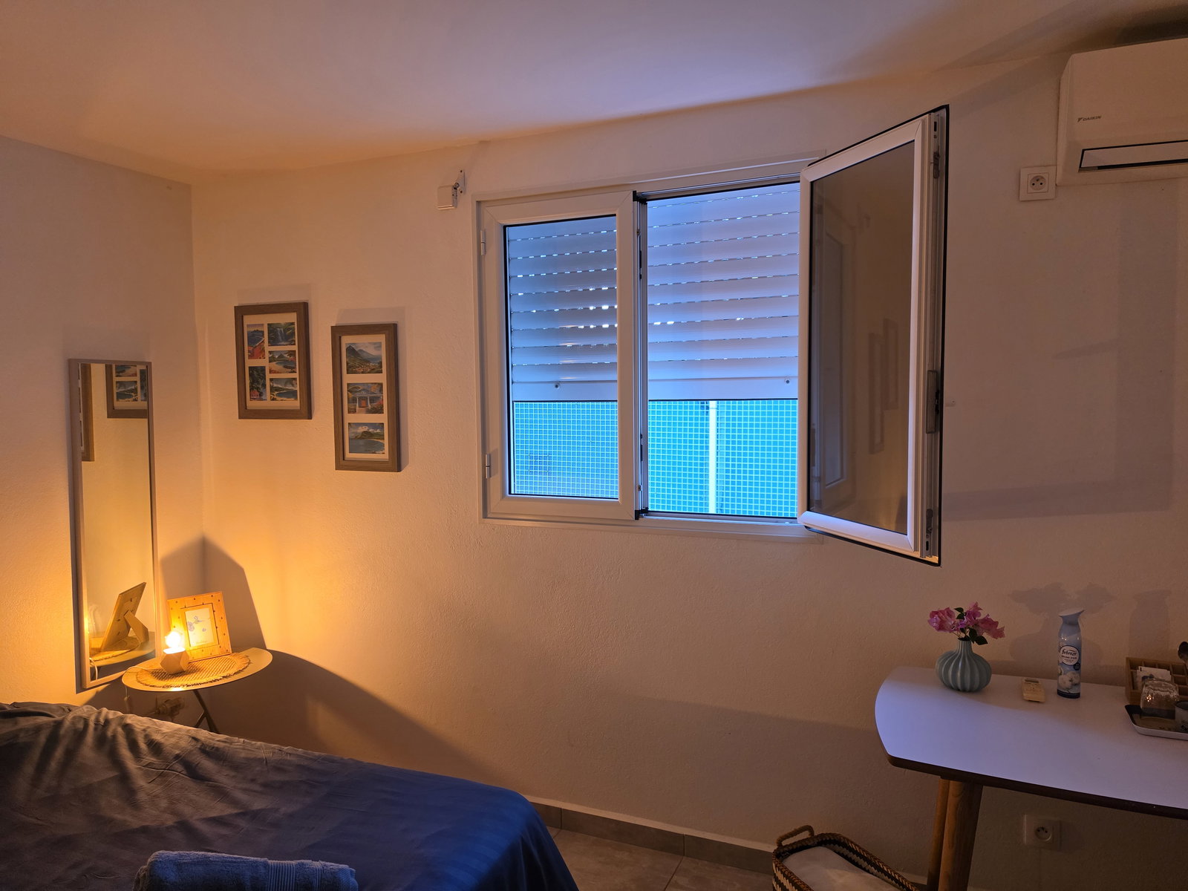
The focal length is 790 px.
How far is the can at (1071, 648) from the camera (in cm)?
201.5
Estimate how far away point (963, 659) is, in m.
2.001
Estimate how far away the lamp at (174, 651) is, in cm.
295.1
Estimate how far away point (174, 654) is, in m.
2.902
